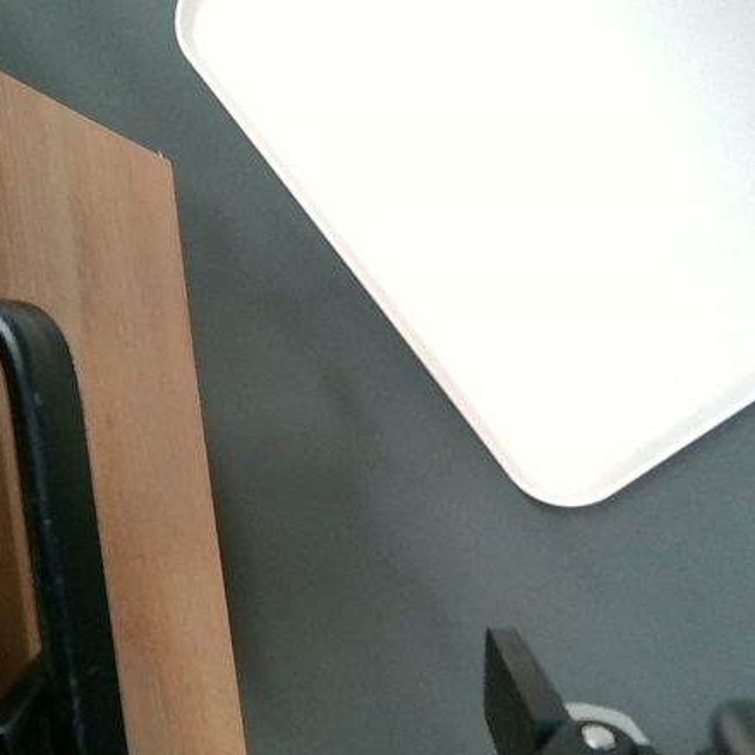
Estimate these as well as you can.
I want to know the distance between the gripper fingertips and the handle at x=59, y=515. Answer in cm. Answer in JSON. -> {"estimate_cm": 6.4}
